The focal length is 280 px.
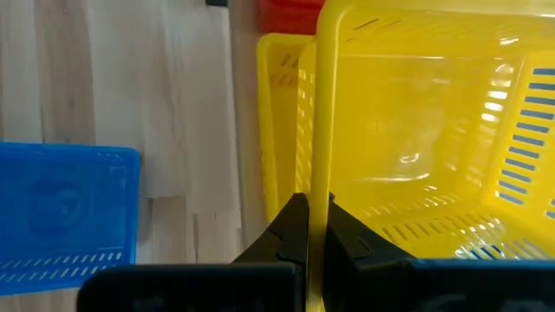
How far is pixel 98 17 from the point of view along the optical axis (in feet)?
0.935

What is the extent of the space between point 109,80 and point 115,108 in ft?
0.098

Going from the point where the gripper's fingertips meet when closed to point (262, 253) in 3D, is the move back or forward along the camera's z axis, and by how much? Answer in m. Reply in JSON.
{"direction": "back", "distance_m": 0.047}

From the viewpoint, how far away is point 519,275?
0.115 ft

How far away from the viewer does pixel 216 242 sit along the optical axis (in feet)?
1.047

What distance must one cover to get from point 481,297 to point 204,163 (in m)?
0.302

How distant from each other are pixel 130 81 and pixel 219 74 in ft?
0.310

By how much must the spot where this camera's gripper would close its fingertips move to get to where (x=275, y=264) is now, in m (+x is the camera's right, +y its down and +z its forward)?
(-0.011, -0.005, -0.073)

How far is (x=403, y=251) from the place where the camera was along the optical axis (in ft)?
0.212

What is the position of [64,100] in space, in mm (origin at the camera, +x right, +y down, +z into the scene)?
(-211, -56, 273)

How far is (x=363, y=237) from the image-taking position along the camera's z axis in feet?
0.229

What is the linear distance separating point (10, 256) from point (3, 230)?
2.4 centimetres

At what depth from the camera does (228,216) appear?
325 millimetres

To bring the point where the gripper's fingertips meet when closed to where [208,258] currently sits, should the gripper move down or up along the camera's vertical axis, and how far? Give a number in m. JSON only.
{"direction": "down", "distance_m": 0.095}

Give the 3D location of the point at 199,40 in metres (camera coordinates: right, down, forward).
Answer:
(-0.093, -0.134, 0.319)

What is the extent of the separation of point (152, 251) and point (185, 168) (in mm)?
94

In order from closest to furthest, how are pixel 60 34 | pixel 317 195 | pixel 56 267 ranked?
pixel 317 195 → pixel 56 267 → pixel 60 34

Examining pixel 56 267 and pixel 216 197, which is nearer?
pixel 56 267

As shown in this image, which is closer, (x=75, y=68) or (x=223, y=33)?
(x=75, y=68)

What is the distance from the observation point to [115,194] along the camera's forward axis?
0.933 feet

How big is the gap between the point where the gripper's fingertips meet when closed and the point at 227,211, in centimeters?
23.1

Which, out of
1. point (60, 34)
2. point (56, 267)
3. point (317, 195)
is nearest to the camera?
point (317, 195)

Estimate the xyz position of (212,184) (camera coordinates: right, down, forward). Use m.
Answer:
(-0.078, 0.030, 0.319)

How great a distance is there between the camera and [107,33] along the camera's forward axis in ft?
0.943

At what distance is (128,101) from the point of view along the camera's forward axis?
11.50 inches
